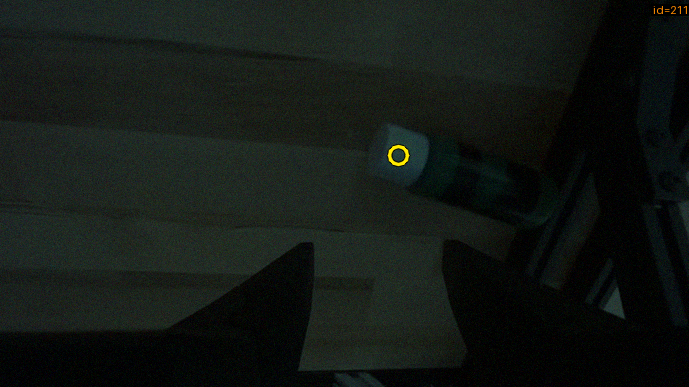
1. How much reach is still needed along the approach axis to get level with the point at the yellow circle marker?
2.8 inches
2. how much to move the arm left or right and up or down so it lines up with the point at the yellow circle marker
right 0.5 inches; up 0.5 inches
